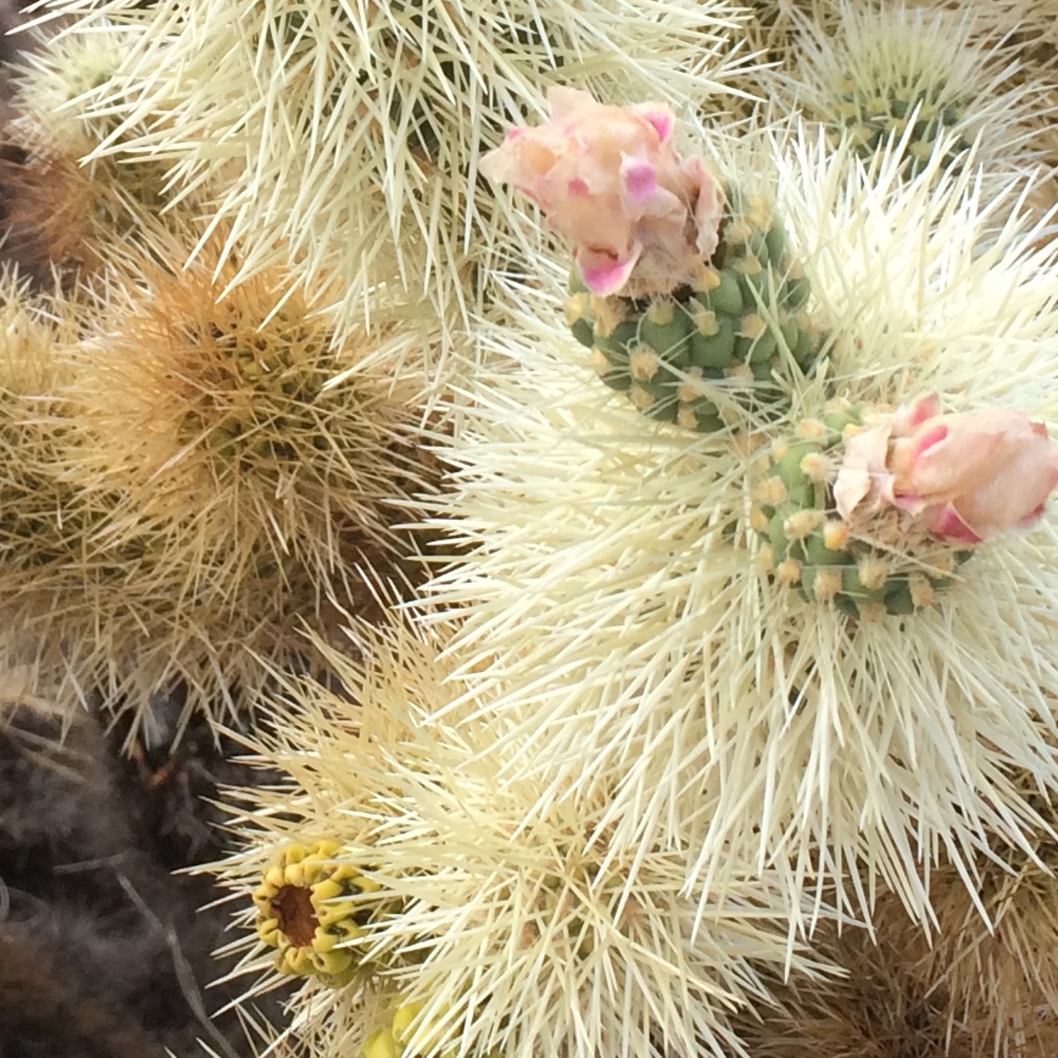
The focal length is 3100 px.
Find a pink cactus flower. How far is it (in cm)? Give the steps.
Location: (615, 191)
Endpoints: (510, 126), (703, 266)
Span in the image = sqrt((703 - 510)**2 + (266 - 126)**2) = 238 px
Real span ~ 2.3 cm
Depth = focal length * real span / span in the image = 3100 * 2.3 / 238 = 30.0 cm
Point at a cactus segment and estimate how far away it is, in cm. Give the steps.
Location: (711, 331)
Endpoints: (602, 381), (808, 284)
Span in the image = sqrt((808 - 602)**2 + (381 - 284)**2) = 228 px
Real span ~ 2.3 cm
Depth = focal length * real span / span in the image = 3100 * 2.3 / 228 = 31.3 cm
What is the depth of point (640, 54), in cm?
36.8
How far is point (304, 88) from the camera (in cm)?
36.1
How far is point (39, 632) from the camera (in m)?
0.443
